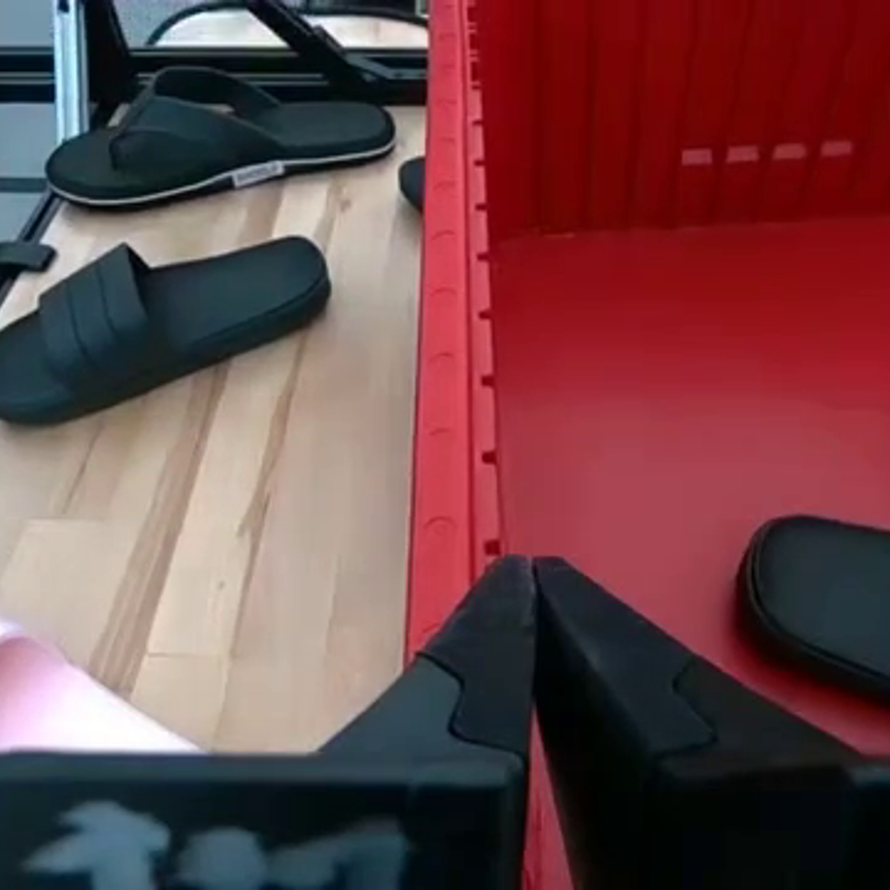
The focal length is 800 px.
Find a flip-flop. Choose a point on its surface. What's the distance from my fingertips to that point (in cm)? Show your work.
Where the fingertips would meet: at (526, 585), depth ≈ 10.9 cm
Flip-flop: at (184, 149), depth ≈ 62.1 cm
Ahead = object depth - fingertip depth = 62.1 - 10.9 = 51.2 cm
Right of the fingertips ≈ -21.8 cm
Down from the fingertips ≈ -25.4 cm
Distance = √(ahead² + right² + down²) = √(51.2² + (-21.8)² + (-25.4)²) = 61.2 cm
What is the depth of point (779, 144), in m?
0.543
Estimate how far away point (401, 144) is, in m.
0.691
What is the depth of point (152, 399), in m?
0.519
